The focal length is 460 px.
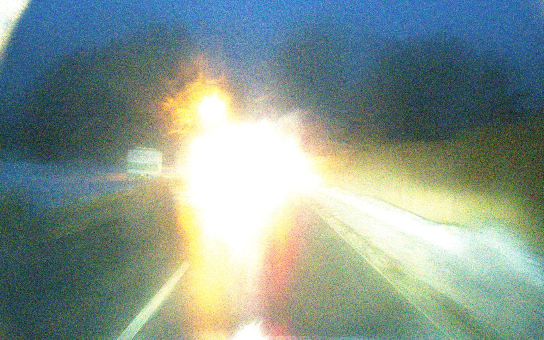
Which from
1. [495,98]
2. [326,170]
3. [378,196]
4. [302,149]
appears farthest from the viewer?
[302,149]

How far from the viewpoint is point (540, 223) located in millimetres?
7299

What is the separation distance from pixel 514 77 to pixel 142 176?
46828 millimetres

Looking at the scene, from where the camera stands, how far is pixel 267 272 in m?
6.80

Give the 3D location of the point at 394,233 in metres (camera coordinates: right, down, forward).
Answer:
(2.63, 1.39, 10.14)

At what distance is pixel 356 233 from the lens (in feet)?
33.2

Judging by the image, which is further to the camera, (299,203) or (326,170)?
(326,170)

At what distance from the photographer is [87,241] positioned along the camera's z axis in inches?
359

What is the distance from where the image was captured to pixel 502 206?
27.8 ft

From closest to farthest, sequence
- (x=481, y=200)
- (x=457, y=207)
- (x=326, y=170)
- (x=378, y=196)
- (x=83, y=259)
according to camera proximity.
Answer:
(x=83, y=259) < (x=481, y=200) < (x=457, y=207) < (x=378, y=196) < (x=326, y=170)

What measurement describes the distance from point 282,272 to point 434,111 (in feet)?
198

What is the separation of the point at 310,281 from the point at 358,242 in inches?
124

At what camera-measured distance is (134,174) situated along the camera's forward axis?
102 ft

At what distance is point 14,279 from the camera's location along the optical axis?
20.1 ft

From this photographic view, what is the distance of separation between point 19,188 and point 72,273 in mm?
16509

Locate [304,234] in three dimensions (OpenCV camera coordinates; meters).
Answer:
(0.65, 1.48, 10.62)

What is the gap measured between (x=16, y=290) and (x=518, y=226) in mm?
7745

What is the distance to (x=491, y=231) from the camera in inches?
347

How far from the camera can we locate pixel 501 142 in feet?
28.2

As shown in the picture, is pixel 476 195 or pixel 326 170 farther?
pixel 326 170

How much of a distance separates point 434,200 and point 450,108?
204 feet

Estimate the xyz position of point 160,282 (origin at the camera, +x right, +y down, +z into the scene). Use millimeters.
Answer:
(-1597, 1510, 6304)

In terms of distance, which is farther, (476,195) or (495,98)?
(495,98)
